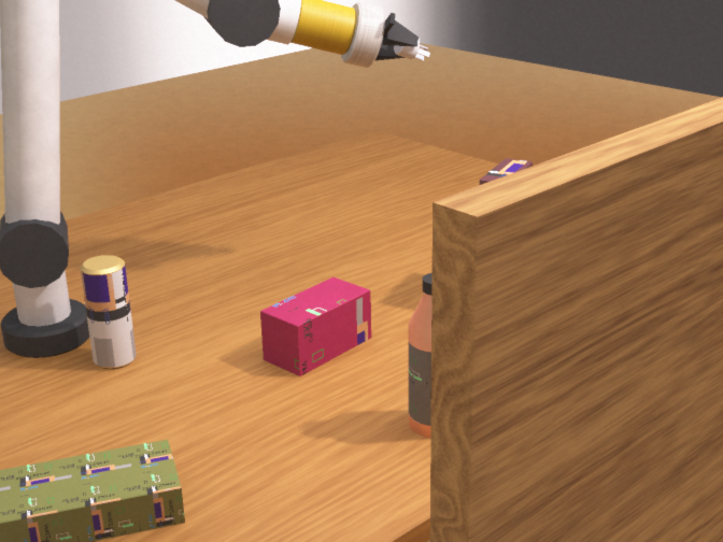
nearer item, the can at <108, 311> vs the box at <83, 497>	the box
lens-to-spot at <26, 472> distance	1.00 m
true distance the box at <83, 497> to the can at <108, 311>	0.32 m
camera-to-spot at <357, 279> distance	1.50 m
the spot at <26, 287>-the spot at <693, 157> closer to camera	the spot at <693, 157>
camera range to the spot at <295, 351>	1.23 m
